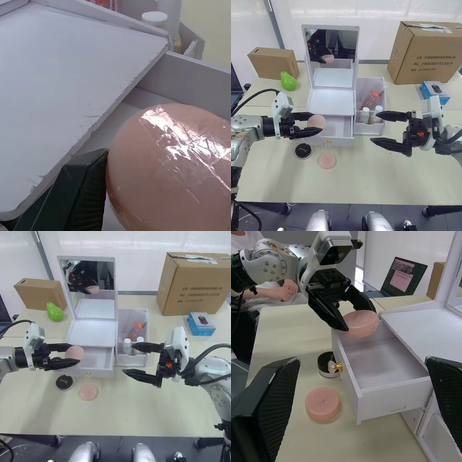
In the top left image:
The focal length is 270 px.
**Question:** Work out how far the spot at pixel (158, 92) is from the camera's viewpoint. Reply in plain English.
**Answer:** Looks like 21.0 centimeters.

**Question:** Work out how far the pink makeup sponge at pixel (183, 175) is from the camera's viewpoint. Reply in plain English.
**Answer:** Looks like 8.7 centimeters.

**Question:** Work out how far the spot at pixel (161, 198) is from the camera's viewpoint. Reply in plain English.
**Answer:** Looks like 8.3 centimeters.

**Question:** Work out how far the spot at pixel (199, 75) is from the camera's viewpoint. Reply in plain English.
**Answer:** Looks like 18.4 centimeters.

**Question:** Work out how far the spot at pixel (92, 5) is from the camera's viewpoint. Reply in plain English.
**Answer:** Looks like 21.4 centimeters.

